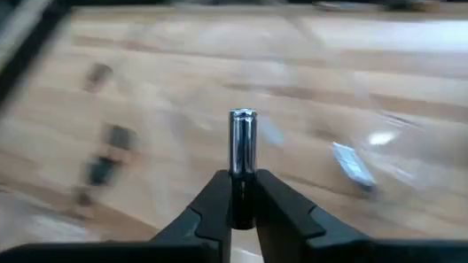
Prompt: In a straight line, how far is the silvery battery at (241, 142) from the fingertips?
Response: Estimated at 0.018 metres.

